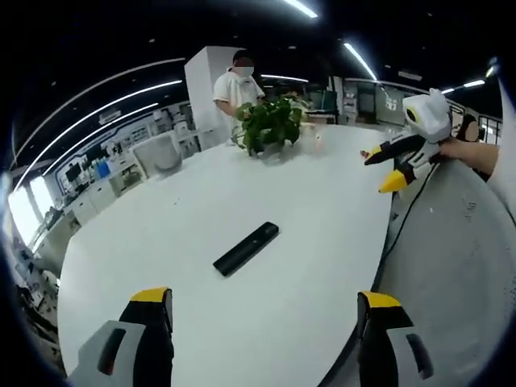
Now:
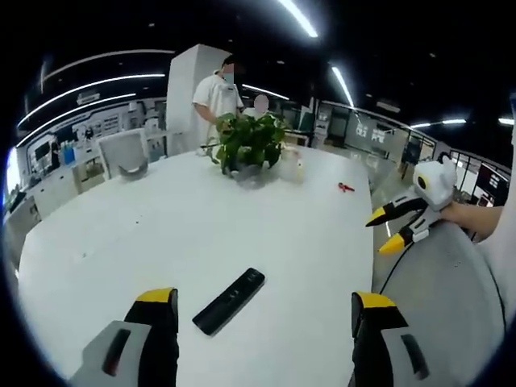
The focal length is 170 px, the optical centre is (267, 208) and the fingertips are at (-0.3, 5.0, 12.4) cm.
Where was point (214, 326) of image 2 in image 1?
[231, 268]
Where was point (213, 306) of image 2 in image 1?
[231, 253]
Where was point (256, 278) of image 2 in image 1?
[271, 230]
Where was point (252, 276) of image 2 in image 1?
[268, 229]
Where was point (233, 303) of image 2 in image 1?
[249, 250]
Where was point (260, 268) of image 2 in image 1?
[276, 222]
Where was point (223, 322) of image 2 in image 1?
[239, 264]
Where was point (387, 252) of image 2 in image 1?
[389, 190]
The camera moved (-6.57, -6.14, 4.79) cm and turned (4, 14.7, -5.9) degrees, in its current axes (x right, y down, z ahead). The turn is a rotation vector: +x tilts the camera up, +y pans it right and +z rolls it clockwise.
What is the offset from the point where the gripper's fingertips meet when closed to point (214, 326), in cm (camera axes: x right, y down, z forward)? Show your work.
Match in image 1: (231, 268)
Lens distortion: too large to triangulate
Depth ≈ 20.0 cm
Right of the camera ≈ -7.8 cm
Down from the camera ≈ 17.4 cm
From the fingertips = (right, down, depth) - fingertips = (-7.8, 17.4, 20.0) - (-0.3, 5.0, 12.4) = (-7.5, 12.4, 7.6) cm
Is that point where the fingertips would close? no
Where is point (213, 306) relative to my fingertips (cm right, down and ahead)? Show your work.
Match in image 1: (231, 253)
Lens distortion: too large to triangulate
Depth ≈ 22.5 cm
Right of the camera ≈ -8.4 cm
Down from the camera ≈ 15.4 cm
From the fingertips = (right, down, depth) - fingertips = (-8.4, 15.4, 22.5) - (-0.3, 5.0, 12.4) = (-8.1, 10.4, 10.1) cm
Is that point where the fingertips would close? no
